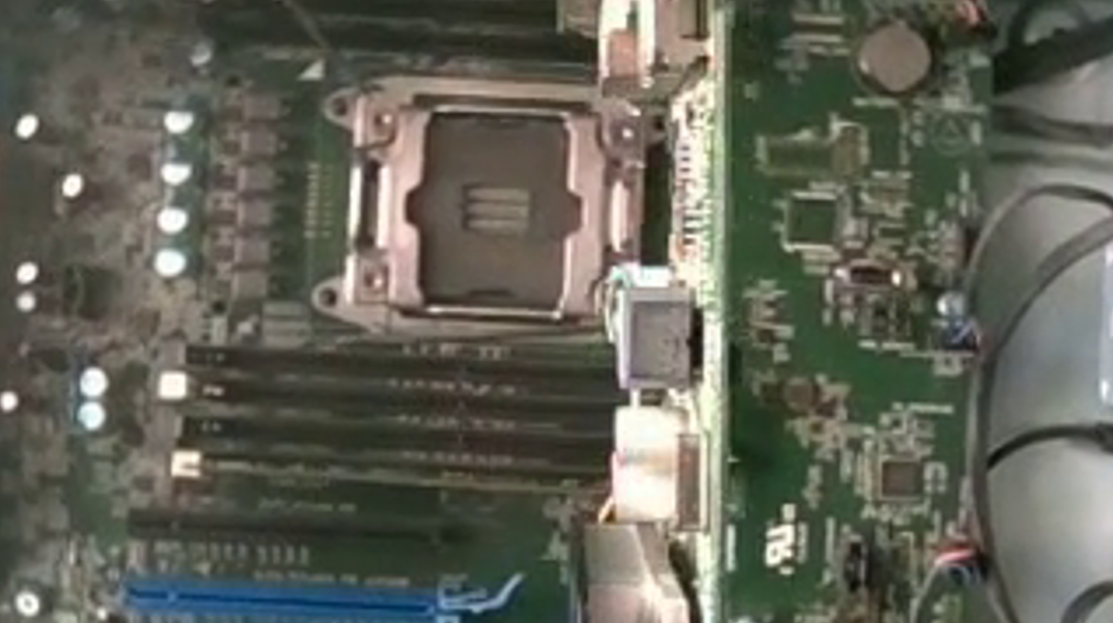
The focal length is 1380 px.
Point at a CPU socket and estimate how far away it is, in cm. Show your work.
Location: (495, 187)
Edge pixels: (352, 201), (639, 216)
Size in the image = √((639 − 352)² + (216 − 201)²) = 287 px
True size ≈ 8.3 cm
Depth = focal length × true size / size in the image = 1380 × 8.3 / 287 = 39.9 cm
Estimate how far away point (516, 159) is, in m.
0.401
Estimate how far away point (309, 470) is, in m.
0.381
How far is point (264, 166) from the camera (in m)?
0.398
